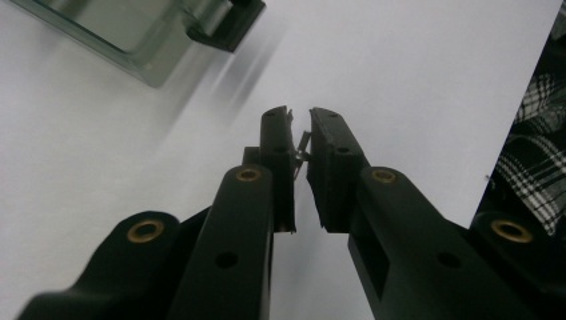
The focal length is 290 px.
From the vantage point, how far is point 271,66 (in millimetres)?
156

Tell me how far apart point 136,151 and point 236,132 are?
0.049m

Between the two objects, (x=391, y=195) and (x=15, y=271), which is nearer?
(x=391, y=195)

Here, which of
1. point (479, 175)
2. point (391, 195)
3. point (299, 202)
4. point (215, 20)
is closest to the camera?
point (391, 195)

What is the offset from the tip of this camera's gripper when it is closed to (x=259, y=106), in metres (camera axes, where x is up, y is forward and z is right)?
(0.024, 0.045, -0.017)

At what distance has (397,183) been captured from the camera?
0.078m

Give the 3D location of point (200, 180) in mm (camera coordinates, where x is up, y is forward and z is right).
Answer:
(-10, 143, -41)

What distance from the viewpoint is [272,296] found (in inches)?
5.58

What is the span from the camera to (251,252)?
5.5 centimetres

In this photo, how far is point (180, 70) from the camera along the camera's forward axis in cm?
14.8

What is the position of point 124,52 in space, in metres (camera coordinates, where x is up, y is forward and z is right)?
(0.039, 0.103, -0.057)

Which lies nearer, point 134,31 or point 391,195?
point 391,195

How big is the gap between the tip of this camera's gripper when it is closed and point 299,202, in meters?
0.051

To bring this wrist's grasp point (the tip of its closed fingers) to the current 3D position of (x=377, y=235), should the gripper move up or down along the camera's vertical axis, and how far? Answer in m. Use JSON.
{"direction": "down", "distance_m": 0.023}

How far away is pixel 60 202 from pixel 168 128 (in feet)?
0.191

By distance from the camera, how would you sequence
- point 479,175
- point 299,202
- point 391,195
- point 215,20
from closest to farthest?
point 391,195 < point 215,20 < point 299,202 < point 479,175

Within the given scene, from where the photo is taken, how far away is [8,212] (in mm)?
127

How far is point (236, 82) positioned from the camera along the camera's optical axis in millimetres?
152

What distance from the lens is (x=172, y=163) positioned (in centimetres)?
14.2

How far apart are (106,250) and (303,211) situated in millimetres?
104

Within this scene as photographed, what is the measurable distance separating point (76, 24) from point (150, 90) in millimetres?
46

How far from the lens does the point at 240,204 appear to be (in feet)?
0.226

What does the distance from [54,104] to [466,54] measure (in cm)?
23.1

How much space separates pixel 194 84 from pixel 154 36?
0.042 m

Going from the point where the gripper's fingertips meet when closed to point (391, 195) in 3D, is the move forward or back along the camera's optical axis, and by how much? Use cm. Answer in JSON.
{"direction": "back", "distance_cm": 3.5}

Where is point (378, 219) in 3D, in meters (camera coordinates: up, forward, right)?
(-0.014, 0.070, 0.023)

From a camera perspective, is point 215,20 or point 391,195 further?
point 215,20
